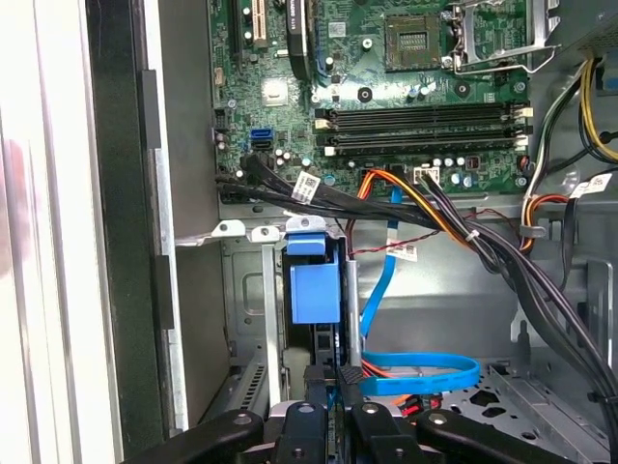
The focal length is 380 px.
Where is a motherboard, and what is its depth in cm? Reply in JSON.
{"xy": [338, 89], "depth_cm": 30.3}
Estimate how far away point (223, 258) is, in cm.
32.8
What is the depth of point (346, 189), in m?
0.305
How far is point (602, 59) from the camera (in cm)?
27.9
